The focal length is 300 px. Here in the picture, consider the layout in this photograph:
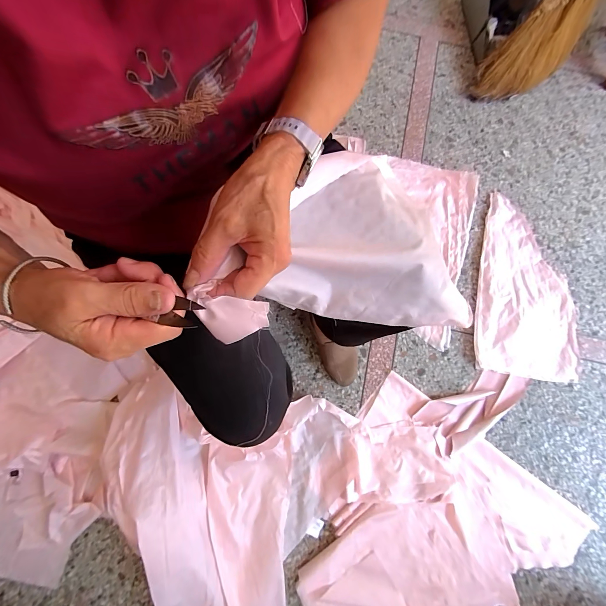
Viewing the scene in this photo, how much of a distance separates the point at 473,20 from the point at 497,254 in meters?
0.79

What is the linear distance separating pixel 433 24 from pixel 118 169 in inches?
50.68

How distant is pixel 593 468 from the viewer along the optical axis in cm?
74.0

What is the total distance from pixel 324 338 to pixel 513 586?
2.334 feet

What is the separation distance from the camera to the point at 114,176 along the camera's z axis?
24.3cm

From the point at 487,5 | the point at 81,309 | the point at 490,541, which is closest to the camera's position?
the point at 81,309

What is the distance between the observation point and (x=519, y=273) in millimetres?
856

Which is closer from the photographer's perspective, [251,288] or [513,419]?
[251,288]

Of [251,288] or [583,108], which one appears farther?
[583,108]

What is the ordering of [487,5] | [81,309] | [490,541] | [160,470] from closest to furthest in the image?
[81,309] → [160,470] → [490,541] → [487,5]

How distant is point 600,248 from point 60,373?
1.53 meters

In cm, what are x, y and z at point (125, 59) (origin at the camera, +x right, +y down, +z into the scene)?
(-12.0, -16.5, 20.0)

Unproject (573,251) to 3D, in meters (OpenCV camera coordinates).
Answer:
(0.794, -0.151, 0.867)

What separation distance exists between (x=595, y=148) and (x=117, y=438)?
1572 mm

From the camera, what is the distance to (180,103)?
0.22 meters

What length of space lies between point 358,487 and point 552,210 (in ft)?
3.20

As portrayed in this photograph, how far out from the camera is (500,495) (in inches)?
28.12

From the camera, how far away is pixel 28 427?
0.69 meters

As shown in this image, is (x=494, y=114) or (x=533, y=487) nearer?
(x=533, y=487)

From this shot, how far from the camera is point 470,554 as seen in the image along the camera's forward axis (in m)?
0.68

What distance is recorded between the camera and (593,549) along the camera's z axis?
700 millimetres

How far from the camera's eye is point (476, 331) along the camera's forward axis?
811 millimetres

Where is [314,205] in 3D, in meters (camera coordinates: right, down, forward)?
(0.014, -0.122, 0.371)
